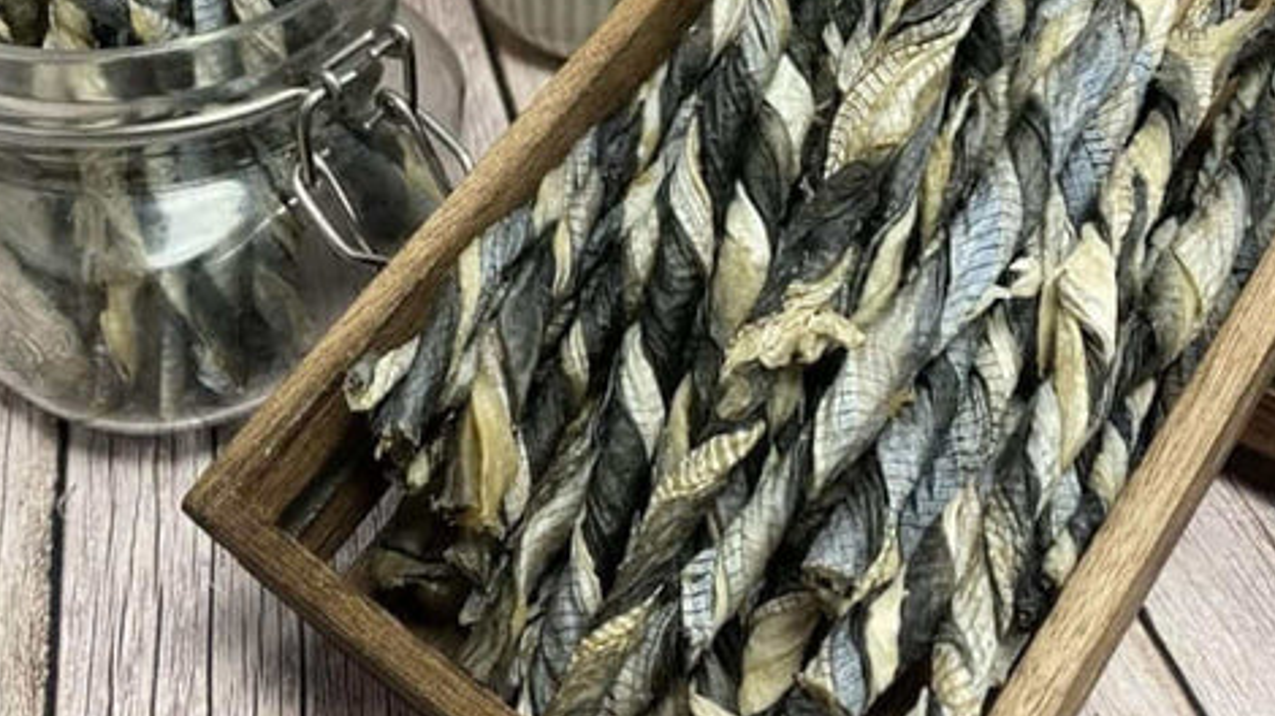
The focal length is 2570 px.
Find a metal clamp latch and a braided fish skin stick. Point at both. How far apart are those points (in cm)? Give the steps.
Metal clamp latch: pixel (367, 117), depth ≈ 53.4 cm
Braided fish skin stick: pixel (920, 112), depth ≈ 45.2 cm
Gap in the image plane ≈ 10.4 cm
Depth gap = 53.4 - 45.2 = 8.2 cm
Distance = √(gap in the image plane² + depth gap²) = √(10.4² + 8.2²) = 13.2 cm
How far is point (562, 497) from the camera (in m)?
0.47
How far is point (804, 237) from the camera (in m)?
0.46
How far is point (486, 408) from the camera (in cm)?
46.2
